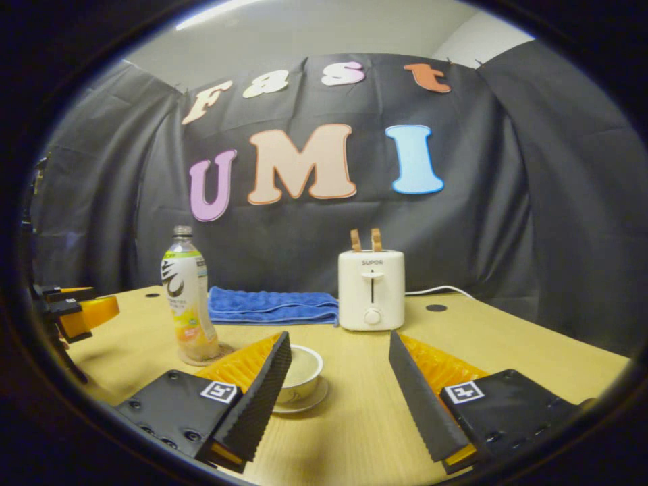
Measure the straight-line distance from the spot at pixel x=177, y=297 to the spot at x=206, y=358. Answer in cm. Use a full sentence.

The spot at pixel x=177, y=297 and the spot at x=206, y=358 sit about 11.7 cm from each other.

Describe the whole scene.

A light wooden table holds a drink bottle, a folded blue towel, a white toaster and a small cup on a saucer. Black cloth hangs behind it with colourful letters spelling "Fast UMI". The black and orange jaws of a gripper reach in from the bottom, and part of another orange and black device shows at the left edge.

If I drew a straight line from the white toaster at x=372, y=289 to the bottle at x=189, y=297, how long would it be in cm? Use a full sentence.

The distance from the white toaster at x=372, y=289 to the bottle at x=189, y=297 is 32.2 cm.

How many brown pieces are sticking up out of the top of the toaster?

Two pieces

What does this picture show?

It shows an open gripper's view of a wooden table with a few breakfast-type items on it, in front of a black cloth backdrop with large letters.

